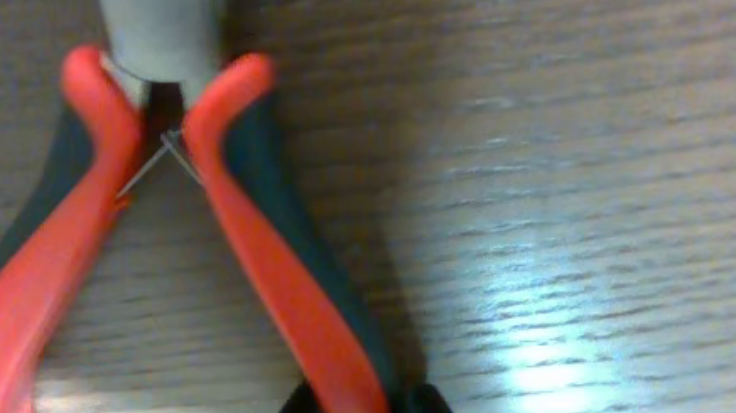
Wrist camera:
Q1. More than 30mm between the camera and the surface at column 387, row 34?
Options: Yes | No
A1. Yes

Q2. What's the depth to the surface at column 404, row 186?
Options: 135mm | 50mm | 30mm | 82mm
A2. 82mm

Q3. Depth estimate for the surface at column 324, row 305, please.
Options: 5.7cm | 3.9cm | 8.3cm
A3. 8.3cm

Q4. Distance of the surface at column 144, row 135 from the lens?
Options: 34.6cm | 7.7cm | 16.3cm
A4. 7.7cm

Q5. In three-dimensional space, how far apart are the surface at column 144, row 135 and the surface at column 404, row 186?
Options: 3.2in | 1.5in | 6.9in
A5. 1.5in

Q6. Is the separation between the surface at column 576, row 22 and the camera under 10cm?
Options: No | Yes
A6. Yes

